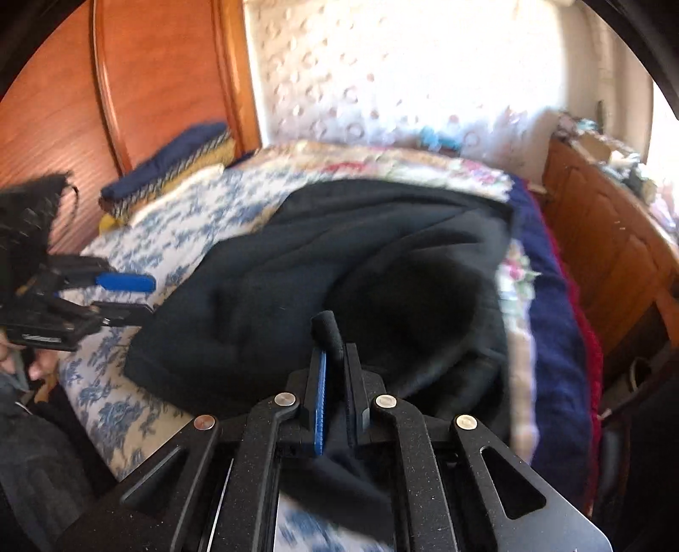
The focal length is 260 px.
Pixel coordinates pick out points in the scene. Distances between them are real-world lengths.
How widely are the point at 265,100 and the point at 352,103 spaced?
32.15 inches

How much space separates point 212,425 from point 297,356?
0.092 meters

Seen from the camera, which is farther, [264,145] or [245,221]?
[264,145]

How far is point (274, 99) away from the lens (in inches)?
72.98

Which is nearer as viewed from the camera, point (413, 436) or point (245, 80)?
point (413, 436)

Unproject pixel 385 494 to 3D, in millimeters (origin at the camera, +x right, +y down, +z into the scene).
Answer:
(27, 109, 98)

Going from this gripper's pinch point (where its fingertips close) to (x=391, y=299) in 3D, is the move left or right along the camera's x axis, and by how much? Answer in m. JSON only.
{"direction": "right", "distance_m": 0.038}

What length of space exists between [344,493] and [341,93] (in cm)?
222.8

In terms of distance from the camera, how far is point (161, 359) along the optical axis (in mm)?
155

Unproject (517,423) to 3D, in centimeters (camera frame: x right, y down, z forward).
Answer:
(31.8, 24.5, 31.7)

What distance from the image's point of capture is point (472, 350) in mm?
124

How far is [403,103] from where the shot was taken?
157.4 cm

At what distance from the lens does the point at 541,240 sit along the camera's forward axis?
666 millimetres

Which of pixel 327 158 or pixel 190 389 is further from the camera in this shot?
pixel 327 158

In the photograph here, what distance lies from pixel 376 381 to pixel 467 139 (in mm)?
2085

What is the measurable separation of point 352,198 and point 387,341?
17.4 cm

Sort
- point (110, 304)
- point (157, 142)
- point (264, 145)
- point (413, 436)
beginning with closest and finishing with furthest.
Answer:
point (413, 436)
point (110, 304)
point (157, 142)
point (264, 145)

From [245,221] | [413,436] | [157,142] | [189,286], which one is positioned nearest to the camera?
[413,436]

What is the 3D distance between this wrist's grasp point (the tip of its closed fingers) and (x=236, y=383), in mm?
68

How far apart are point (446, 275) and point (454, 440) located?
11.5 centimetres

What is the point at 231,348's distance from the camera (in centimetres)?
15.6

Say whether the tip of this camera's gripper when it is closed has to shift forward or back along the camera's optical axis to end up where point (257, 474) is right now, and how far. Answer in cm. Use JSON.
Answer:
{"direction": "back", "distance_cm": 8.3}

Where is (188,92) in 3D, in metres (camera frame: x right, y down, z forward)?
(-0.667, -0.870, 0.830)

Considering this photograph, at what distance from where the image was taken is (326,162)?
1.196 metres

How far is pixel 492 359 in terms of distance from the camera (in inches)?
4.80

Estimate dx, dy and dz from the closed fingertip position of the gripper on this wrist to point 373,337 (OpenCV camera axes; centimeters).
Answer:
(2.5, -0.1, 3.3)

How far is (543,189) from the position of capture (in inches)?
56.45
